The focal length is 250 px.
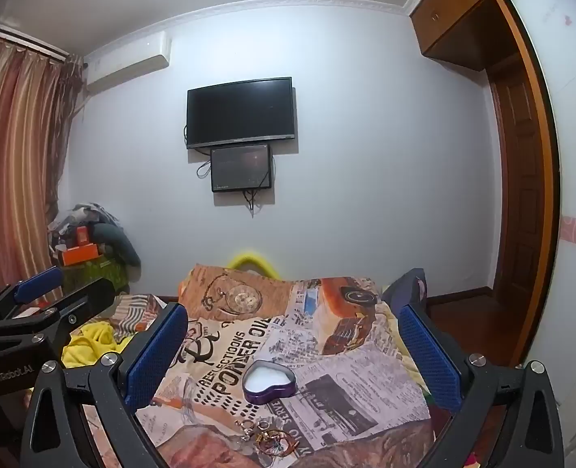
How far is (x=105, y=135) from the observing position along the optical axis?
1523 mm

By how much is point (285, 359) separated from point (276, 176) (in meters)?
1.256

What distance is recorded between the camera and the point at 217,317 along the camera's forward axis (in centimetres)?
73.7

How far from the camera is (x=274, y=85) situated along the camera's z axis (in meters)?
1.413

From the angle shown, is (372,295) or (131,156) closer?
(372,295)

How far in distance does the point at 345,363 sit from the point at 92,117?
242.8 centimetres

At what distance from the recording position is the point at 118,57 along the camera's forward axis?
128.0 centimetres

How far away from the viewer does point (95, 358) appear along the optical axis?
50.9 centimetres

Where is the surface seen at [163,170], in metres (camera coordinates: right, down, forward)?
(-0.873, -0.445, 1.577)

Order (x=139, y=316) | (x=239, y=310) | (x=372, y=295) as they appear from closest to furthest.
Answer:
(x=239, y=310)
(x=372, y=295)
(x=139, y=316)

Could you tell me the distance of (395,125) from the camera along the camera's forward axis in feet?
4.912

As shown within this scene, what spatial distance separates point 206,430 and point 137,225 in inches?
68.17

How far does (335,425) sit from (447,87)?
2.174 m

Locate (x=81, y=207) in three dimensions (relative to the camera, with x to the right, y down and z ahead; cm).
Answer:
(-152.7, -20.0, 138.3)

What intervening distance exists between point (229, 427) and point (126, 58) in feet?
7.456

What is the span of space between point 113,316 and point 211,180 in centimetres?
100.0

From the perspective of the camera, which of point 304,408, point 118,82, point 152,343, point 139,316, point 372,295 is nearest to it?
point 152,343

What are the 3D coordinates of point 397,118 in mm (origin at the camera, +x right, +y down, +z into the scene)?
(754, -798, 1488)

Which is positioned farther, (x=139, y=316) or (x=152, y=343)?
(x=139, y=316)

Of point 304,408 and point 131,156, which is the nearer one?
point 304,408

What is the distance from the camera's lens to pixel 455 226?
1606mm

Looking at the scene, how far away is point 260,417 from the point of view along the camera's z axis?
0.335m

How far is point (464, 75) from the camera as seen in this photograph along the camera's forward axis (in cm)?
138.5
